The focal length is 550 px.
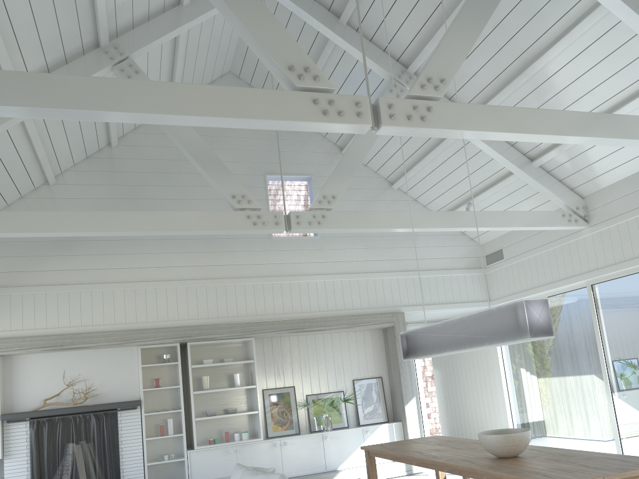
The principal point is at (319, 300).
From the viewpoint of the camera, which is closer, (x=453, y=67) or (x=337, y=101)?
(x=337, y=101)

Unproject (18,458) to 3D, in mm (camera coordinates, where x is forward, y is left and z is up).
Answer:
(6713, 3674, -1940)

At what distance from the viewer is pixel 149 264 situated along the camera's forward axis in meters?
7.55

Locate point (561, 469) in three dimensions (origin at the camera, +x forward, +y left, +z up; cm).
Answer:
(345, -152, -106)

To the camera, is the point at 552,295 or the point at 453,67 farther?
the point at 552,295

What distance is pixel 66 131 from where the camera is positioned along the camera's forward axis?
6593 mm

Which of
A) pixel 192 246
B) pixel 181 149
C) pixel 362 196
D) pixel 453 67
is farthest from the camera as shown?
pixel 362 196

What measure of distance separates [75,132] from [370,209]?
4356mm

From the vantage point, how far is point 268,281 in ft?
26.3

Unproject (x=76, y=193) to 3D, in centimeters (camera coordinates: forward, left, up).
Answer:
(742, 328, 143)

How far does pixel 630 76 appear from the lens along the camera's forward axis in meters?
5.39

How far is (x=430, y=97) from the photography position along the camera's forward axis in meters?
3.83

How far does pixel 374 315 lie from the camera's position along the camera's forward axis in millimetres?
8361

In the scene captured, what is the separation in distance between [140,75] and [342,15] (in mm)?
2434

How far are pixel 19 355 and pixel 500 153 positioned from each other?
657cm

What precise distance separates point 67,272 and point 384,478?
5.21 metres

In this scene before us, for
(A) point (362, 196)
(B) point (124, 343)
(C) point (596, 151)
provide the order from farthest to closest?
1. (A) point (362, 196)
2. (B) point (124, 343)
3. (C) point (596, 151)

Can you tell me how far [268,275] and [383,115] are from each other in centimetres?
462

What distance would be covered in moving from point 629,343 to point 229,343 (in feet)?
17.2

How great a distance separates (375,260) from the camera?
8.63 metres

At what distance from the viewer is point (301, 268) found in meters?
8.22

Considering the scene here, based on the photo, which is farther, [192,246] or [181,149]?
[192,246]

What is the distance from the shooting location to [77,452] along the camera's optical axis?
7251 mm
